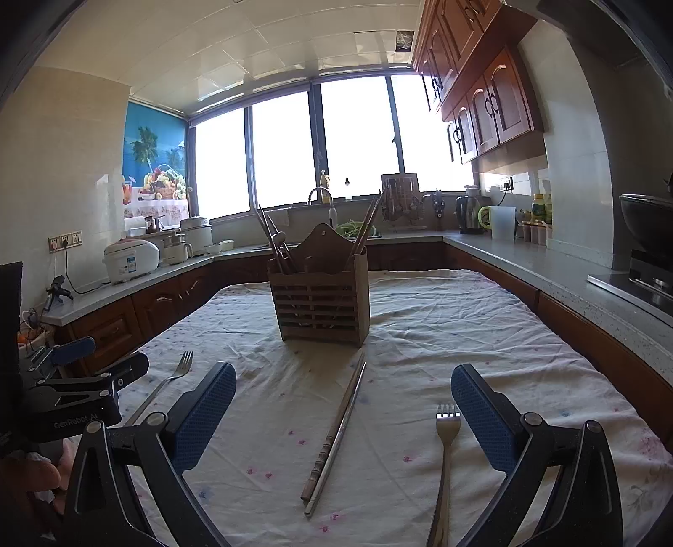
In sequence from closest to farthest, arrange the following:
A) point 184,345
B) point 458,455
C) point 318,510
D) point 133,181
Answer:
1. point 318,510
2. point 458,455
3. point 184,345
4. point 133,181

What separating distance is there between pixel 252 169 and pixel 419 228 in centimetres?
156.8

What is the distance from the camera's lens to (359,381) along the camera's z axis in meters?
0.302

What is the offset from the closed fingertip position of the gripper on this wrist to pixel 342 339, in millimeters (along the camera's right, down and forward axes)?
(0, 41, 268)

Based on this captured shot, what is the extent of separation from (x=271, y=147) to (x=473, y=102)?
5.656 feet

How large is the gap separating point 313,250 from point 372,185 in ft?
5.790

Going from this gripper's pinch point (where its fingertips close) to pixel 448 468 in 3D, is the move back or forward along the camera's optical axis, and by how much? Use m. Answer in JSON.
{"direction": "forward", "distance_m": 0.030}

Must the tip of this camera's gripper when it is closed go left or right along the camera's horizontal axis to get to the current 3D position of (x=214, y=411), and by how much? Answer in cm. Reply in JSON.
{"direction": "left", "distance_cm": 5.1}

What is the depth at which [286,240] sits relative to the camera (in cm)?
201.5

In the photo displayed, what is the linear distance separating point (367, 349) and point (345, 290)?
9.5 cm

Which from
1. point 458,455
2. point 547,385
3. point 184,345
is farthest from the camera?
point 184,345

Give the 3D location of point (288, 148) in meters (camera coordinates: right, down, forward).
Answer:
(-0.470, -1.242, 2.026)

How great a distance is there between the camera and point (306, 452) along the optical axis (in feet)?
0.653

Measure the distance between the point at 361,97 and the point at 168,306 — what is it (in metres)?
2.178

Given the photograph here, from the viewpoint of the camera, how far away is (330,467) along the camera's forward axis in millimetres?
181

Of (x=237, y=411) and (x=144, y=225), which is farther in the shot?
(x=144, y=225)

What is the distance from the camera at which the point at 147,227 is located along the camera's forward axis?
151.9 centimetres

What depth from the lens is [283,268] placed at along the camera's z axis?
424 millimetres

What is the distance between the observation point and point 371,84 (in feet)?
5.780

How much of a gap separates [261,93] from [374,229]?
5.781 feet

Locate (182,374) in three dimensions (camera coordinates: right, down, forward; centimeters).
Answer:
(-24.5, 13.1, 32.8)

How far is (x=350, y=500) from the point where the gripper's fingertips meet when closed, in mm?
123

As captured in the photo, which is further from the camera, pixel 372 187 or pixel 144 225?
pixel 372 187

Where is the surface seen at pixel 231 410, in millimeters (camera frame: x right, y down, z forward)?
(-127, 141, 257)

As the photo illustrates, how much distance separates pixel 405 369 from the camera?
0.316 meters

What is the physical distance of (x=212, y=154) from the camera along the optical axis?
2.091 m

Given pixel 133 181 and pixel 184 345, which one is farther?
pixel 133 181
